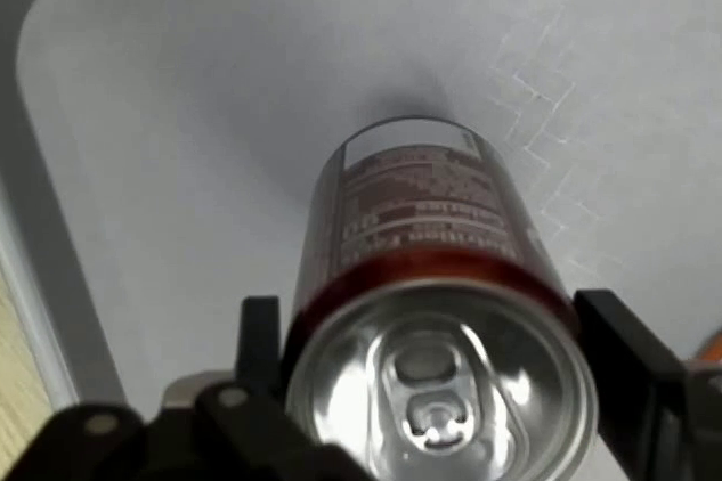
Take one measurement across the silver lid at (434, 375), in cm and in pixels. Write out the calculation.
Actual size: about 4.9 cm
Edges: (345, 305), (565, 480)
Size in pixels = sqrt((565 - 345)^2 + (480 - 305)^2) = 281 px
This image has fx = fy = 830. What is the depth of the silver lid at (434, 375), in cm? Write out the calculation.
Depth = focal length * actual size / size in pixels = 830 * 4.9 / 281 = 14.5 cm
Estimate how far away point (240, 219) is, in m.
0.274
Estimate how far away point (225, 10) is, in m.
0.255
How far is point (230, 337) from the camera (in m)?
0.288
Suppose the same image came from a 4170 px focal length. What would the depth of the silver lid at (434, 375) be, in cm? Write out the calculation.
Depth = focal length * actual size / size in pixels = 4170 * 4.9 / 281 = 72.7 cm
